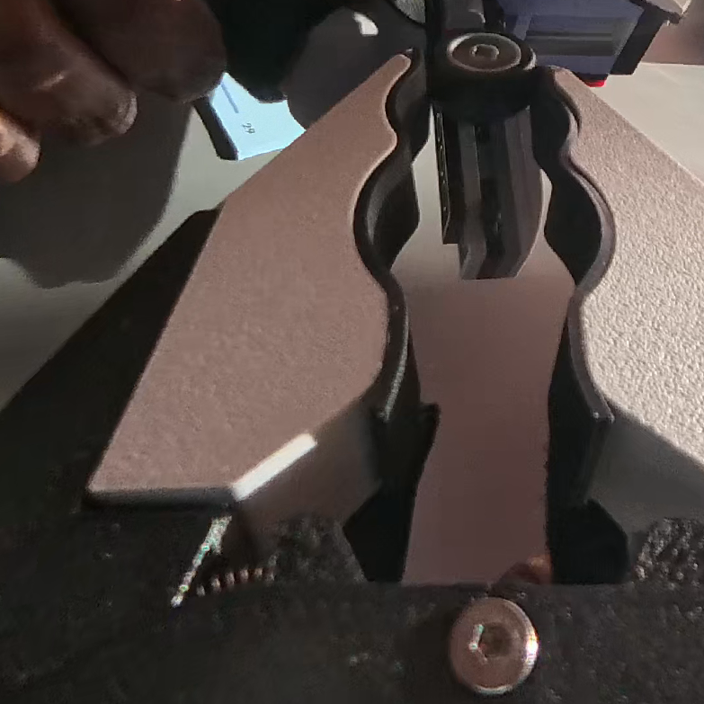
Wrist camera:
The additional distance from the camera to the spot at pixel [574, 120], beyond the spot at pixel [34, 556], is 37 mm.
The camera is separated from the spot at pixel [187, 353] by 84 mm.
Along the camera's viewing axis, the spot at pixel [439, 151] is 133 mm out.
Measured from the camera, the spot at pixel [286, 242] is 94 mm away.
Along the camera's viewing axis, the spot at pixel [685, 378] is 73 mm out.
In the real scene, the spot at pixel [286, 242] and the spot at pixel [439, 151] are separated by 52 mm, point to point.
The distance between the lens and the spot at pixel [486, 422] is 192 mm.
